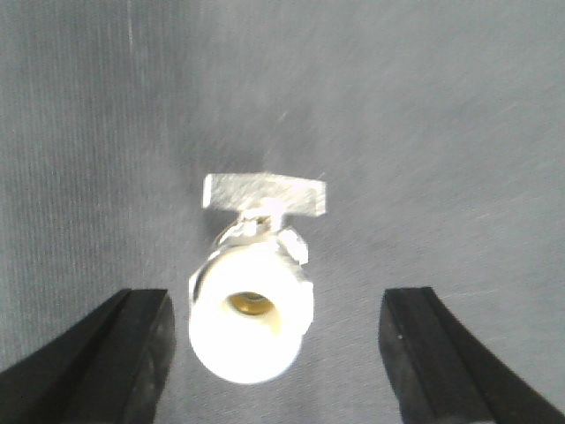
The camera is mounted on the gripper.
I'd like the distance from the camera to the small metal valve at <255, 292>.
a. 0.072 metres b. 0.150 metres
b
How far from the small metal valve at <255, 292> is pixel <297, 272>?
0.016 metres.
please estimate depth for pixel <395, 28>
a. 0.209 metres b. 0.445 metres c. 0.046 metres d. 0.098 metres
a
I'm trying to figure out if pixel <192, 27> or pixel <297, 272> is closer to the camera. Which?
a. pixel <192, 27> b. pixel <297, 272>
b
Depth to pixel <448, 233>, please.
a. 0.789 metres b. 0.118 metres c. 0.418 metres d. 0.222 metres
d
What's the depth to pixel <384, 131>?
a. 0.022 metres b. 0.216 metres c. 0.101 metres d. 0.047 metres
b
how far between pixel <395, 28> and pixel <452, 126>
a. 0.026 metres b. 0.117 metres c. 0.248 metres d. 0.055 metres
d
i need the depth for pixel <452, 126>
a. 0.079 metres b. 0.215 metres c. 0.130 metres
b
